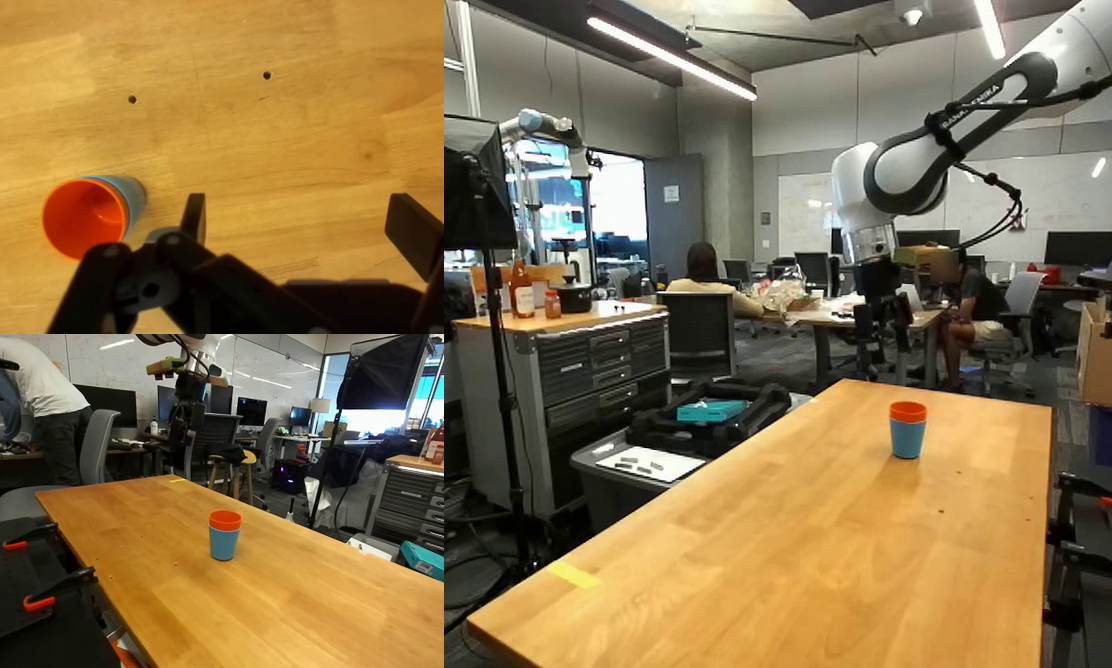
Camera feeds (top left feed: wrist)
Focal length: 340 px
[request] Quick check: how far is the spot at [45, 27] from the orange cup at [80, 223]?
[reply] roughly 23cm
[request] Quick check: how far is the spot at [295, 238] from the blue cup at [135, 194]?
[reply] roughly 19cm
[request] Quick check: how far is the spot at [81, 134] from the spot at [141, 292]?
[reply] roughly 35cm
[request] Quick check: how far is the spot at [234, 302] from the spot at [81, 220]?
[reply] roughly 33cm
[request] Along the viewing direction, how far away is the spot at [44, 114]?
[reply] roughly 42cm
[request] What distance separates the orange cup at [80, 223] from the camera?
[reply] roughly 37cm
